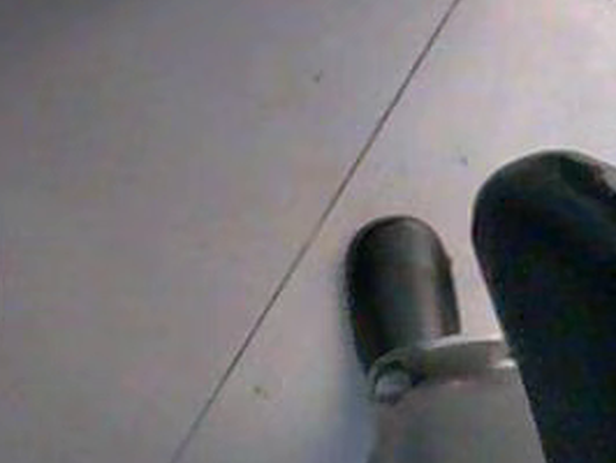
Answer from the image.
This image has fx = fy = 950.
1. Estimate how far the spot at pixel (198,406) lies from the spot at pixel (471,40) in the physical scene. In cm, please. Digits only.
30.5
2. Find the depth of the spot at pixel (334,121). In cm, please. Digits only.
62.1
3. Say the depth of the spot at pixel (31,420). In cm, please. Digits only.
65.5
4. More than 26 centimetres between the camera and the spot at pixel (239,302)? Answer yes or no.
yes
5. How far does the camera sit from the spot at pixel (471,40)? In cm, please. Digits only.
61.3
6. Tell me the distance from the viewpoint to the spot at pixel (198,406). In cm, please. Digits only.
65.5
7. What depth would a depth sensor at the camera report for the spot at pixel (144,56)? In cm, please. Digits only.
61.1
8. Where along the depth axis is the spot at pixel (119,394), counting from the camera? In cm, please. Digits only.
65.2
